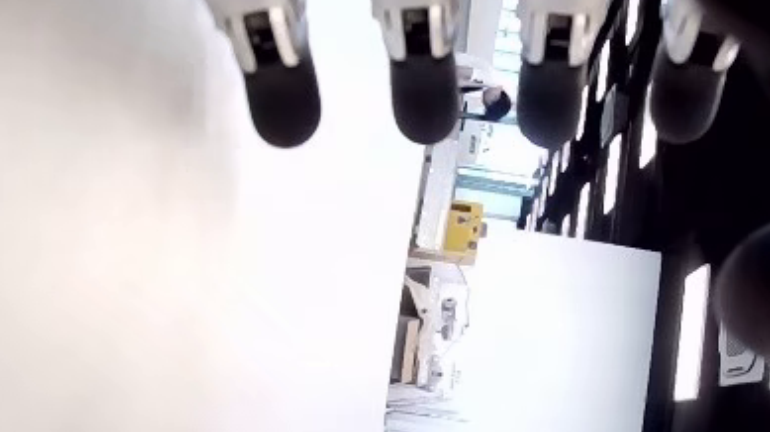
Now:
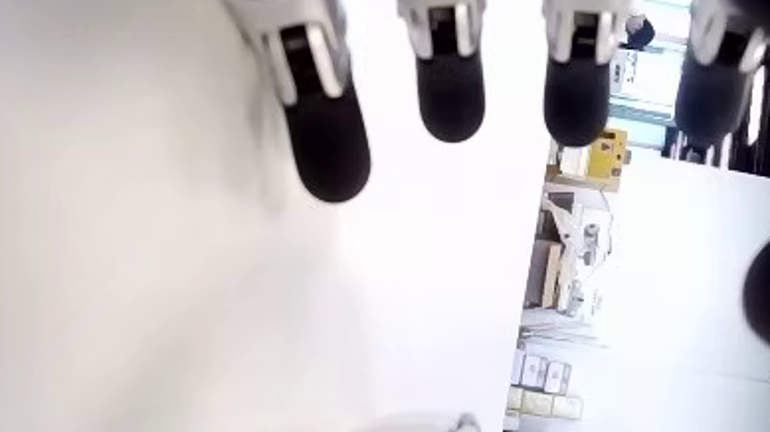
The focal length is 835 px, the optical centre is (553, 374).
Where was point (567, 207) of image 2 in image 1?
[424, 281]
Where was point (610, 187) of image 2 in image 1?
[467, 260]
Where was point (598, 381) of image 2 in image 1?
out of view
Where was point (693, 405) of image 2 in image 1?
out of view
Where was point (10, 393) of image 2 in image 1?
out of view
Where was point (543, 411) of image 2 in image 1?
out of view
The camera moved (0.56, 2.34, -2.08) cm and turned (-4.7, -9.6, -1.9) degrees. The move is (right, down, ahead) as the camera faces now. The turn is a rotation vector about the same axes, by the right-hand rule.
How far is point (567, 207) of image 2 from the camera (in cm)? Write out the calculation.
In image 1: (424, 281)
Lens distortion: small
Corrected for the turn = (424, 281) rotated by (4.7, 9.6, 1.9) degrees = (569, 210)
Disparity in y = 210 - 207 = 3 px, too small to triangulate
Estimated depth: about 398.9 cm
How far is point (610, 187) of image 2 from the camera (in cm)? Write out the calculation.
In image 1: (467, 260)
Lens distortion: small
Corrected for the turn = (467, 260) rotated by (4.7, 9.6, 1.9) degrees = (612, 189)
Disparity in x = 612 - 610 = 2 px, too small to triangulate
Estimated depth: about 394.7 cm
